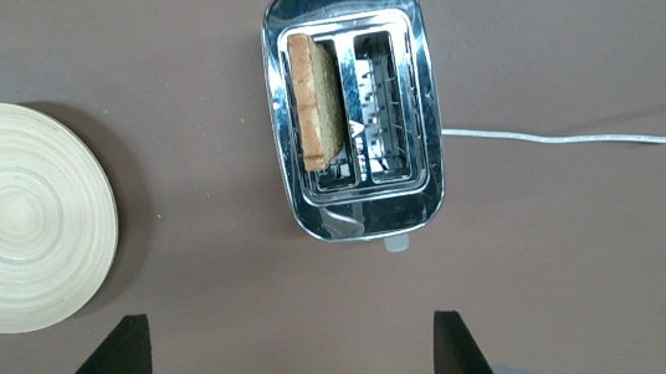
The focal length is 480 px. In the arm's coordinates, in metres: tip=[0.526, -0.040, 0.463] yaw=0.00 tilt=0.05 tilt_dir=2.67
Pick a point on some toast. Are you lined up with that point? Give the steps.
Toast: at (313, 102)
Going straight down, the gripper lands at: (325, 180)
Offset right in the image ≈ -0.004 m
Offset up in the image ≈ 0.074 m
Image right, in the arm's axes = (cos(yaw), sin(yaw)) = (cos(0.00), sin(0.00)) = (1.000, 0.000)
Image up, in the arm's axes = (-sin(yaw), cos(yaw)) = (0.000, 1.000)
Move = offset right × image right + offset up × image up = -0.004 × (1.000, 0.000) + 0.074 × (0.000, 1.000) = (-0.004, 0.074) m
New position = tip + move = (0.526, -0.040) + (-0.004, 0.074) = (0.522, 0.034) m
Length of the move = √((-0.004)² + 0.074²) = 0.074 m
Lined up (within 0.02 m)? 0.074 ≥ 0.02, so no
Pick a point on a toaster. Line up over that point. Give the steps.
Toaster: at (353, 107)
Going straight down, the gripper lands at: (325, 180)
Offset right in the image ≈ 0.027 m
Offset up in the image ≈ 0.069 m
Image right, in the arm's axes = (cos(yaw), sin(yaw)) = (cos(0.00), sin(0.00)) = (1.000, 0.000)
Image up, in the arm's axes = (-sin(yaw), cos(yaw)) = (0.000, 1.000)
Move = offset right × image right + offset up × image up = 0.027 × (1.000, 0.000) + 0.069 × (0.000, 1.000) = (0.027, 0.069) m
New position = tip + move = (0.526, -0.040) + (0.027, 0.069) = (0.553, 0.029) m
Length of the move = √(0.027² + 0.069²) = 0.074 m
Lined up to begin with (within 0.02 m)? 0.074 ≥ 0.02, so no
